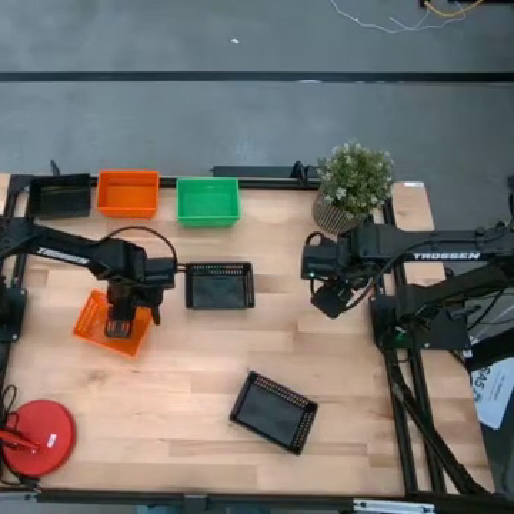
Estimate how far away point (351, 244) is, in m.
0.742
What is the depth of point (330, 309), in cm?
88.2
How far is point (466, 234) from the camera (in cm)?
68.5
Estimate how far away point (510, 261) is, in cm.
66.8
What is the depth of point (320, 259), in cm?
79.1
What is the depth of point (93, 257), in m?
0.773
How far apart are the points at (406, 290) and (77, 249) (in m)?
0.651
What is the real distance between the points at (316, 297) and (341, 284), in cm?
5.6
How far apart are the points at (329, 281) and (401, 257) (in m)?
0.219
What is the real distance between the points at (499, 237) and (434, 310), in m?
0.257
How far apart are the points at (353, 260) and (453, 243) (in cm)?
14.5
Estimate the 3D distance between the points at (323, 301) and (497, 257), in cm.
30.6
